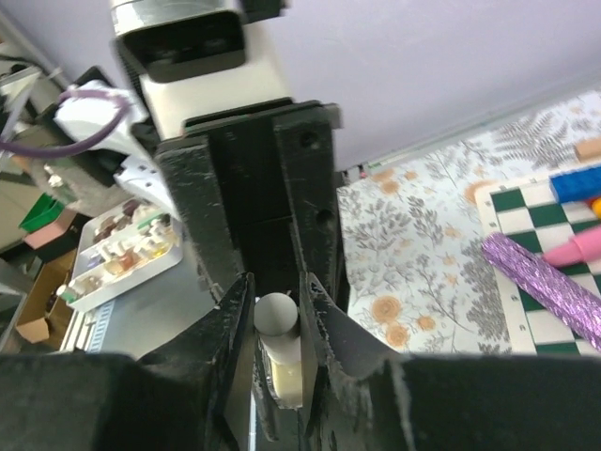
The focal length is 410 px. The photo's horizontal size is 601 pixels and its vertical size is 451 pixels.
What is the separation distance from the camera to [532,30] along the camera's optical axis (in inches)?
25.23

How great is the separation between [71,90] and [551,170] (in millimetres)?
609

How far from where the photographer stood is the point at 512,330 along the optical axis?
0.460 m

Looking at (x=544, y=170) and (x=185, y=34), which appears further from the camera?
(x=544, y=170)

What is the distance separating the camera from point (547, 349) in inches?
17.06

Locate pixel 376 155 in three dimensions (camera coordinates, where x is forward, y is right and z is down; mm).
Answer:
(805, 147, -137)

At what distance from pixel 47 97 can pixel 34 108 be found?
0.040 meters

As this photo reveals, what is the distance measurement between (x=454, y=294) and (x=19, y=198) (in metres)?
3.152

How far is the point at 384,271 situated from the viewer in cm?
58.2

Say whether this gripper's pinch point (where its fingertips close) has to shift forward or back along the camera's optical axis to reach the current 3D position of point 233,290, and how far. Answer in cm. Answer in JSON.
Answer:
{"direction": "back", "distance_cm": 3.0}

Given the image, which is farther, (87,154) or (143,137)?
(87,154)

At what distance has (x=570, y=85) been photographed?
2.195 feet

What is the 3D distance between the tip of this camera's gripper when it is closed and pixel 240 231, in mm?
48

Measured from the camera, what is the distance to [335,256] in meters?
0.168

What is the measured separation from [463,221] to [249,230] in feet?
1.515

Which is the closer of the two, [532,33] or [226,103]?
[226,103]

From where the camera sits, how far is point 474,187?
60.4cm

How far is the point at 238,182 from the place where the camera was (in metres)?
0.177

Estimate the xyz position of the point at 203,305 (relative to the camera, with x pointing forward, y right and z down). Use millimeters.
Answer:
(695, -169, 139)

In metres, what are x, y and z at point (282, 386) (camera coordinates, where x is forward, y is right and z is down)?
(0.153, -0.007, 0.061)

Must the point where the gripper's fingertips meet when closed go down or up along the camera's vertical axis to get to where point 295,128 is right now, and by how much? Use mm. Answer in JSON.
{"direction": "up", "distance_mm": 57}

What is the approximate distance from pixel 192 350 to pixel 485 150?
655mm

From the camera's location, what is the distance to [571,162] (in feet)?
1.844

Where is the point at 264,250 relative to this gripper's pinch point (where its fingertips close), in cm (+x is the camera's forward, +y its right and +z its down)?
(4.6, -0.9, -0.8)

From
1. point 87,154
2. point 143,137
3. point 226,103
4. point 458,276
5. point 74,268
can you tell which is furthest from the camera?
point 74,268

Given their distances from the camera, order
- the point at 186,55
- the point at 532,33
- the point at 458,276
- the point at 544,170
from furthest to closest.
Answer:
the point at 532,33 > the point at 544,170 > the point at 458,276 > the point at 186,55
